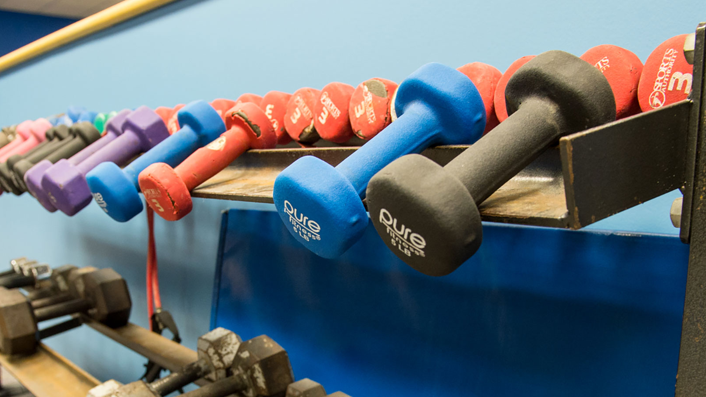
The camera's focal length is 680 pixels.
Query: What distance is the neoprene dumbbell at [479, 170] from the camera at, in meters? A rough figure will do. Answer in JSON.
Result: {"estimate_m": 0.38}
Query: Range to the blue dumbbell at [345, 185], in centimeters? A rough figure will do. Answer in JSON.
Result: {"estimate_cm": 43}
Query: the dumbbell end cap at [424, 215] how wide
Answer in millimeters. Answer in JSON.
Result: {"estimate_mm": 68}
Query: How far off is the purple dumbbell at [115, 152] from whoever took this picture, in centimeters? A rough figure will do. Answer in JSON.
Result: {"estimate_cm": 77}
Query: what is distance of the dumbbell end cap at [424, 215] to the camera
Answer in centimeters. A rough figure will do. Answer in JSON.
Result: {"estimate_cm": 37}
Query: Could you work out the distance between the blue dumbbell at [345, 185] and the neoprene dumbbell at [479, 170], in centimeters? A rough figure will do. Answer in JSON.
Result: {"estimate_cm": 9}
